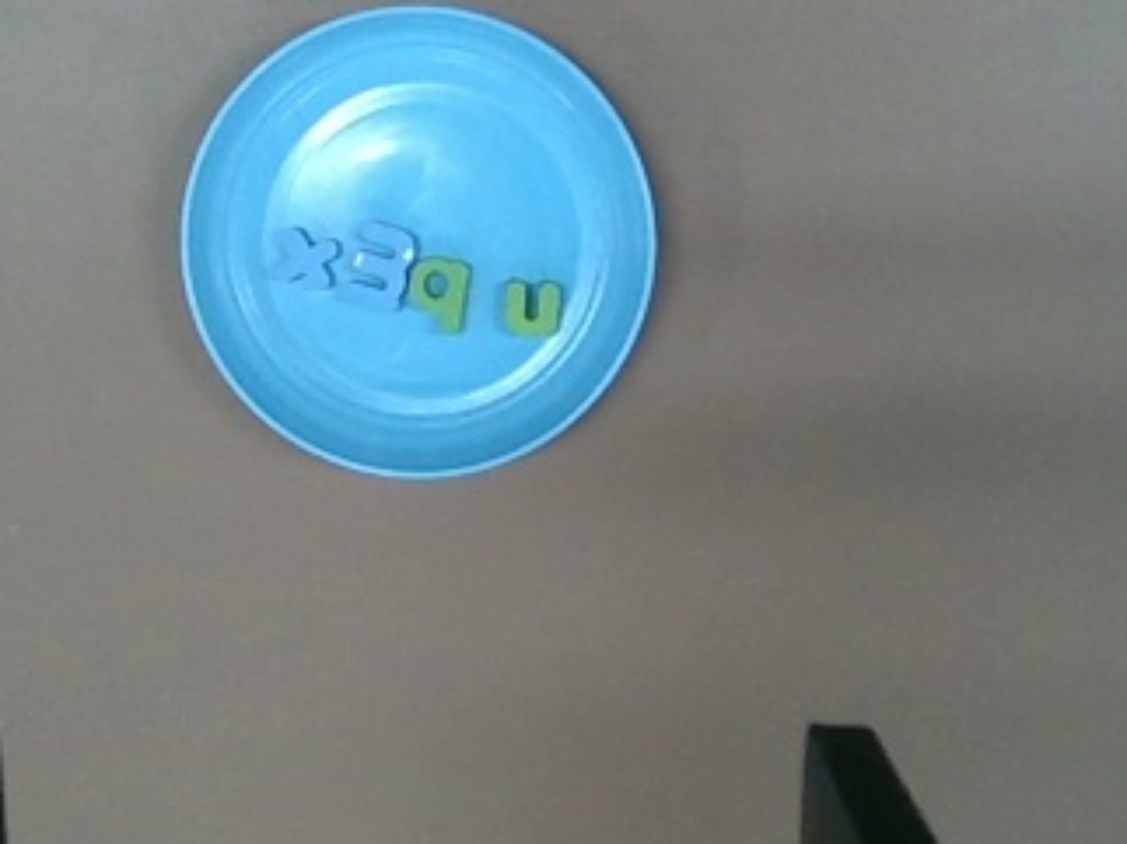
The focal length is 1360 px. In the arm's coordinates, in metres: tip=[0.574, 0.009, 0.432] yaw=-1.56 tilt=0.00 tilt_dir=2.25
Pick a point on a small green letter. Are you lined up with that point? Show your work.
Small green letter: at (442, 281)
Spot straight below the gripper: (467, 341)
Gap right in the picture ≈ -0.010 m
Gap up in the picture ≈ 0.027 m
Picture right, in the arm's axes = (cos(yaw), sin(yaw)) = (cos(-1.56), sin(-1.56)) = (0.011, -1.000)
Picture up, in the arm's axes = (-sin(yaw), cos(yaw)) = (1.000, 0.011)
Move = gap right · picture right + gap up · picture up = -0.010 · (0.011, -1.000) + 0.027 · (1.000, 0.011) = (0.027, 0.010) m
Goal = tip + move = (0.574, 0.009) + (0.027, 0.010) = (0.601, 0.019) m
Length of the move = √(0.027² + 0.010²) = 0.029 m
Lined up (within 0.02 m)? 0.029 ≥ 0.02, so no
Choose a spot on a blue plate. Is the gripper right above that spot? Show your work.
Blue plate: at (418, 218)
Spot straight below the gripper: (467, 341)
Gap right in the picture ≈ -0.019 m
Gap up in the picture ≈ 0.055 m
Picture right, in the arm's axes = (cos(yaw), sin(yaw)) = (cos(-1.56), sin(-1.56)) = (0.011, -1.000)
Picture up, in the arm's axes = (-sin(yaw), cos(yaw)) = (1.000, 0.011)
Move = gap right · picture right + gap up · picture up = -0.019 · (0.011, -1.000) + 0.055 · (1.000, 0.011) = (0.055, 0.020) m
Goal = tip + move = (0.574, 0.009) + (0.055, 0.020) = (0.629, 0.029) m
Length of the move = √(0.055² + 0.020²) = 0.059 m
Lined up (within 0.02 m)? 0.059 ≥ 0.02, so no
